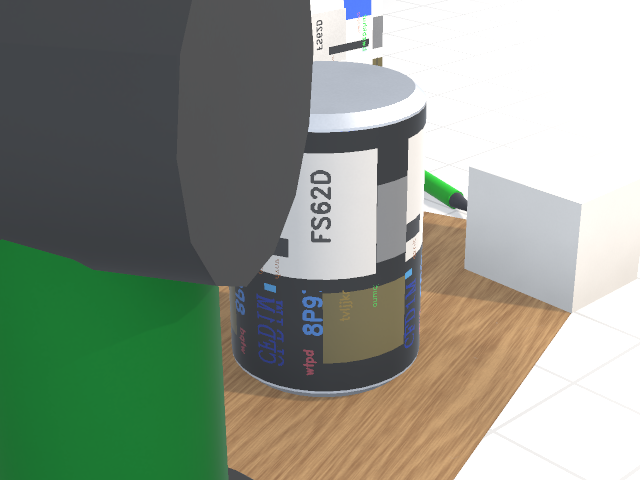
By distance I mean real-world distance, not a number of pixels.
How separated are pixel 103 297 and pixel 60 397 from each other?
0.97 inches

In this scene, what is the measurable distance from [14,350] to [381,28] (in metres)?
0.393

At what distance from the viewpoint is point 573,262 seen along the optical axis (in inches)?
18.69

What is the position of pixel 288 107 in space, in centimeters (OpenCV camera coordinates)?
(-0.7, -2.9, 24.8)

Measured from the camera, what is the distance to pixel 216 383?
0.859 feet

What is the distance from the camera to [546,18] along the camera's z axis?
3.180 ft

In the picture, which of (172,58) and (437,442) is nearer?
(172,58)

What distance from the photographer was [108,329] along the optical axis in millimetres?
231

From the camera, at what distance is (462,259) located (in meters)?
0.533

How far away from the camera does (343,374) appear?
417mm

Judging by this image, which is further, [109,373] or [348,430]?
[348,430]

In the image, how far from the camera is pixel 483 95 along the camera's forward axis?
0.770 meters

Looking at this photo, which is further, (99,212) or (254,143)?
(254,143)

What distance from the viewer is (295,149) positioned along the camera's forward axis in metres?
0.257

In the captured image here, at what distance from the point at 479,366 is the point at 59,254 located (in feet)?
0.832

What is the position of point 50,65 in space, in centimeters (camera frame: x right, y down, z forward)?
(-4.6, -3.0, 19.6)

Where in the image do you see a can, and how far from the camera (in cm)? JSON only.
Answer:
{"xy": [344, 244], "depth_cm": 39.5}

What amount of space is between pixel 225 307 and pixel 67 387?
10.11 inches
